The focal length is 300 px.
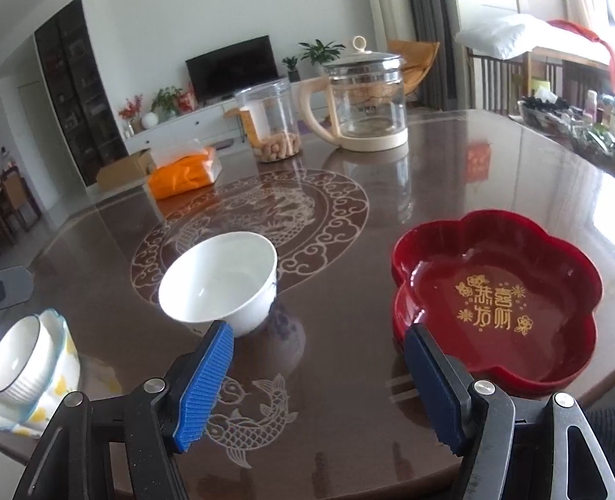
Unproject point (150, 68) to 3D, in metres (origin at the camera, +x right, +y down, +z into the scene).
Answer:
(-1.635, -1.861, 2.361)

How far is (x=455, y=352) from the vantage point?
186 millimetres

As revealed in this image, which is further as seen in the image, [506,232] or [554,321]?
[506,232]

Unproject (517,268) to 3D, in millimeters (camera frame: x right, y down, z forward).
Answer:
(189, 18, 223)

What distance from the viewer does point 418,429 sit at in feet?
0.541

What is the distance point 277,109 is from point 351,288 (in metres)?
0.411

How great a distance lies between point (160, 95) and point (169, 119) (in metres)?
0.292

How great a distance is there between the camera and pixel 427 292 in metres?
0.234

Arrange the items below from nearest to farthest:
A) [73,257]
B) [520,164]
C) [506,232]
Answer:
1. [506,232]
2. [520,164]
3. [73,257]

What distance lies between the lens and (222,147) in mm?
2614

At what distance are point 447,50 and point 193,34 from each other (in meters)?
2.370

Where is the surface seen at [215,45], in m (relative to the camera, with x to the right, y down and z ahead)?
(-0.918, -1.992, 2.344)

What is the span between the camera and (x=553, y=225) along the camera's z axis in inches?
10.89

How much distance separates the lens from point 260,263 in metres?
0.273

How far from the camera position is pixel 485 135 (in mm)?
520

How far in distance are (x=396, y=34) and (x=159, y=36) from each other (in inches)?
91.00

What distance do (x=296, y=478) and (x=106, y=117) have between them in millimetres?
3550

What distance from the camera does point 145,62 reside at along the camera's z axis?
231.4 cm

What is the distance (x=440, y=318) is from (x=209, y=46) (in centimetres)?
313.9

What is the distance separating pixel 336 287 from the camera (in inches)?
11.30

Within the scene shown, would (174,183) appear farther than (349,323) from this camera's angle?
Yes

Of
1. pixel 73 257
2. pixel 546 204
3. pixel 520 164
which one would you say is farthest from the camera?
pixel 73 257

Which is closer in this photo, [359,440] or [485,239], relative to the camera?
[359,440]
